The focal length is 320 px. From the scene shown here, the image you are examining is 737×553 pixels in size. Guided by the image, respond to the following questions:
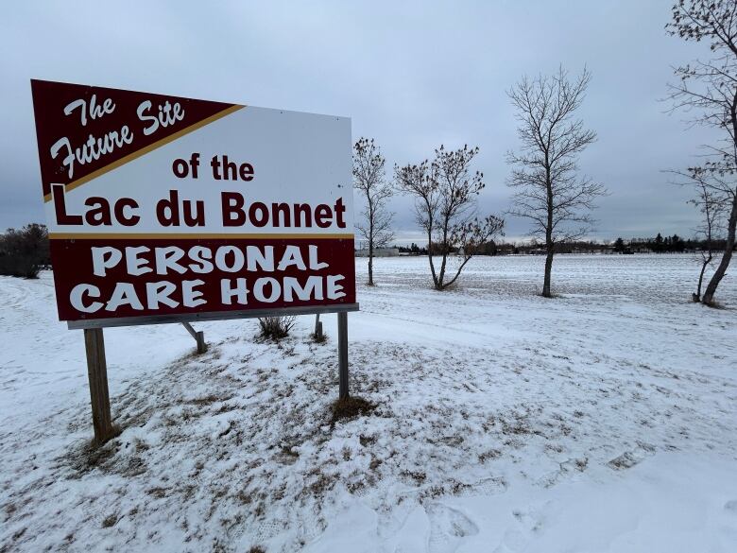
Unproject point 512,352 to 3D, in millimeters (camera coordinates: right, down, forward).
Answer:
(2689, 1410, 5984)

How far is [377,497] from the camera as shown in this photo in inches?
102

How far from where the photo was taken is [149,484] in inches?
110

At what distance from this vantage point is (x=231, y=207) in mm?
3416

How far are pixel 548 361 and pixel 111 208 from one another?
6448 millimetres

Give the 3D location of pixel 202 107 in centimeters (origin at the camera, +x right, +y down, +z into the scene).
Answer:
(-172, -175, 332)

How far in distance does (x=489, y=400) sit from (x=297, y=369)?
2.79 m

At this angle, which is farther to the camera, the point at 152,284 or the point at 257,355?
the point at 257,355

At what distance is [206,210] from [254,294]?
3.30ft

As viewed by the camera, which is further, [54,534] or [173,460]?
[173,460]

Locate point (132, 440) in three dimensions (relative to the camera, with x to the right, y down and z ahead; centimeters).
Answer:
(-250, 174, 340)

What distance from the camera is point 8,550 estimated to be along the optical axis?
2.24 metres

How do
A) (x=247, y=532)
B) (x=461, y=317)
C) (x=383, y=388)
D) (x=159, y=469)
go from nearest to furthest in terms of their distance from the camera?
(x=247, y=532)
(x=159, y=469)
(x=383, y=388)
(x=461, y=317)

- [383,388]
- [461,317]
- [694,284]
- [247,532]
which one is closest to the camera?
[247,532]

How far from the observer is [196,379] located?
4.81 metres

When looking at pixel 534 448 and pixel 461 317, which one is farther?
pixel 461 317

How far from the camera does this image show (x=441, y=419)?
3596mm

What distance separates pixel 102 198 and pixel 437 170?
1727 centimetres

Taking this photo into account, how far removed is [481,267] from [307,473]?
39137 millimetres

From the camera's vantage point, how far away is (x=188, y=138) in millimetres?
3281

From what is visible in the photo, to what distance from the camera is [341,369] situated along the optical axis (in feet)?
13.0

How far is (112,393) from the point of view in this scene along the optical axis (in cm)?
466

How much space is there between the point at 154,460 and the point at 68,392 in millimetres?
3046
